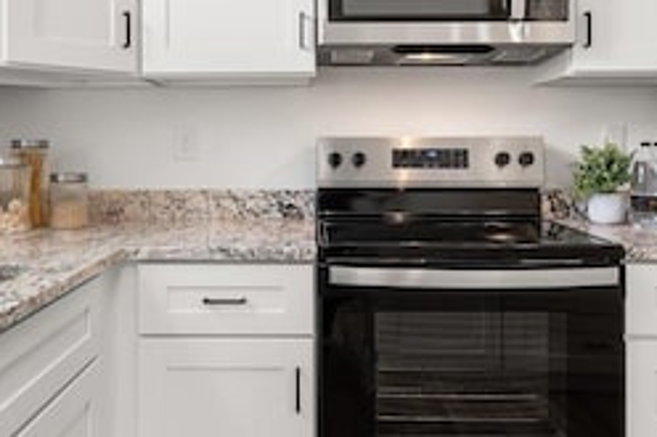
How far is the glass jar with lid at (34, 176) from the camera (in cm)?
250.8
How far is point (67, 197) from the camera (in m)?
2.457
